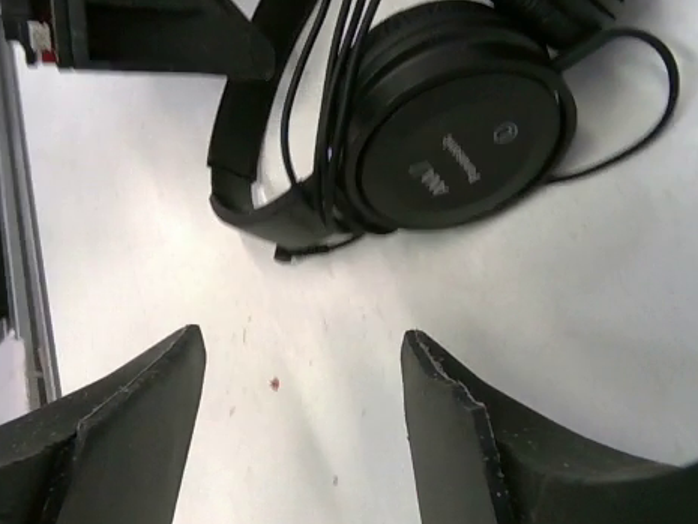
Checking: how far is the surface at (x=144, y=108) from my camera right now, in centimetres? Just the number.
36.2
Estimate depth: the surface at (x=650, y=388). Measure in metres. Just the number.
0.158
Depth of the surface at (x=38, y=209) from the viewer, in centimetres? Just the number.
43.4
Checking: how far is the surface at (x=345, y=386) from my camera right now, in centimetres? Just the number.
22.1
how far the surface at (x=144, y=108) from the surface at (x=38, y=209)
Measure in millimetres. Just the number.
141
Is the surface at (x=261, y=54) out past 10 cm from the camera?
Yes.
